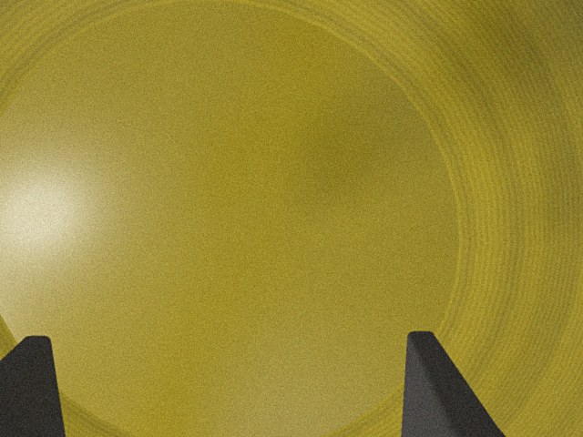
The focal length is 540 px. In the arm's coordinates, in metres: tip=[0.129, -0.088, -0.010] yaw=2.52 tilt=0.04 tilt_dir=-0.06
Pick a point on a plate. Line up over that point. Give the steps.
Plate: at (292, 209)
Going straight down, the gripper lands at: (262, 247)
Gap right in the picture ≈ 0.008 m
Gap up in the picture ≈ 0.012 m
Picture right, in the arm's axes = (cos(yaw), sin(yaw)) = (cos(2.52), sin(2.52)) = (-0.813, 0.582)
Picture up, in the arm's axes = (-sin(yaw), cos(yaw)) = (-0.582, -0.813)
Move = gap right · picture right + gap up · picture up = 0.008 · (-0.813, 0.582) + 0.012 · (-0.582, -0.813) = (-0.013, -0.005) m
New position = tip + move = (0.129, -0.088) + (-0.013, -0.005) = (0.116, -0.093) m
Length of the move = √((-0.013)² + (-0.005)²) = 0.014 m
Already lined up (within 0.02 m)? 0.014 < 0.02, so yes
